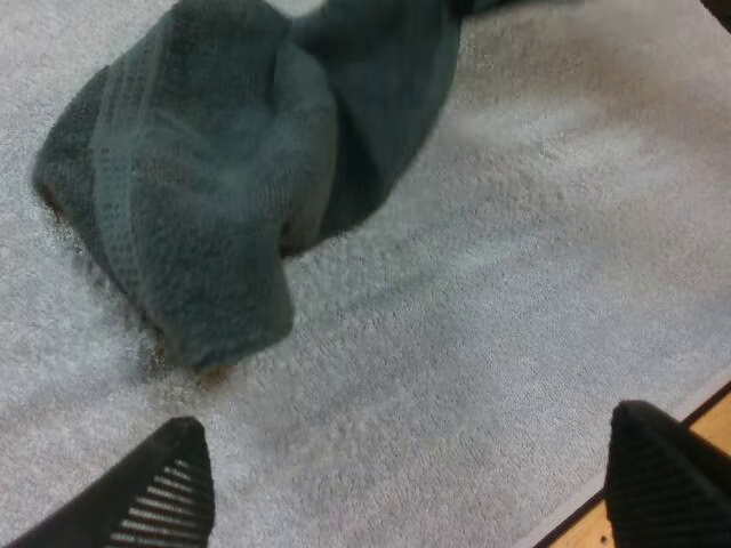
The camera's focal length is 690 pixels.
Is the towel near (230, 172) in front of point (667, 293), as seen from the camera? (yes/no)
yes
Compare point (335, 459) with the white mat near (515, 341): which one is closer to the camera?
point (335, 459)
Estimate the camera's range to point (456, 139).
46.1 cm
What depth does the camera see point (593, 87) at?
52.8 cm
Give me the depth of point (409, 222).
42.1 cm
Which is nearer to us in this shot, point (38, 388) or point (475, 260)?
point (38, 388)
